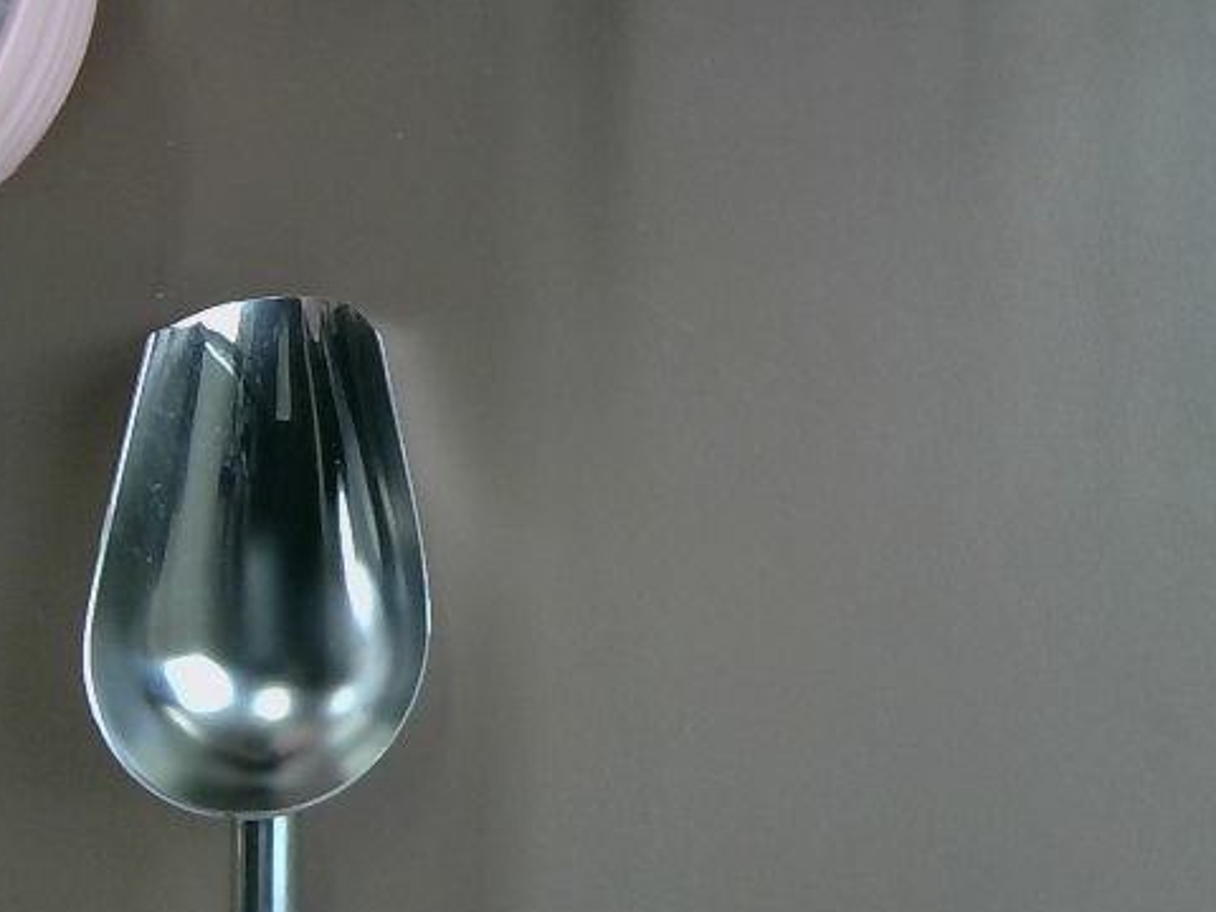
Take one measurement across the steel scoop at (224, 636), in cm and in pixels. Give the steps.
True size ~ 9.6 cm
Edges: (86, 613), (423, 669)
Apparent size = sqrt((423 - 86)**2 + (669 - 613)**2) = 342 px
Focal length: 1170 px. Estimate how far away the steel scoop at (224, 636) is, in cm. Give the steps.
Distance = focal length * true size / apparent size = 1170 * 9.6 / 342 = 32.8 cm
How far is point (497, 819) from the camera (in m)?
0.361
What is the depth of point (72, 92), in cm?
36.1
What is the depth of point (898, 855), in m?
0.357
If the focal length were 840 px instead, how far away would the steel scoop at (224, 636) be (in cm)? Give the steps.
Distance = focal length * true size / apparent size = 840 * 9.6 / 342 = 23.6 cm
